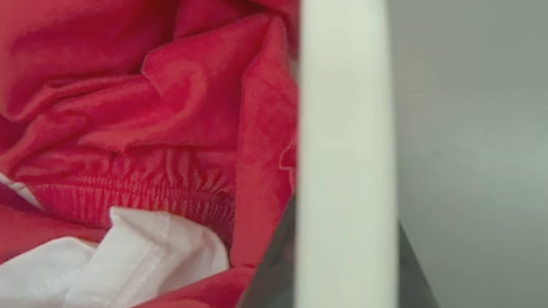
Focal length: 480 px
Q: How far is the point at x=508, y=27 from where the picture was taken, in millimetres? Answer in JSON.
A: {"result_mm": 237}
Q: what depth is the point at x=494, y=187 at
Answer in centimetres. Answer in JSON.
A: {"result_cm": 23}
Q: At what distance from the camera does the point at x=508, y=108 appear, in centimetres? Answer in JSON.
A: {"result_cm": 23}
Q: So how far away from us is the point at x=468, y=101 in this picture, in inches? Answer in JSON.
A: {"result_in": 9}
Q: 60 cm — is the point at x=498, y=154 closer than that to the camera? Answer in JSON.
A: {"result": true}
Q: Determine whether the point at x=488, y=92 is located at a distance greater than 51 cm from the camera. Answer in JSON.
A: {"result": false}
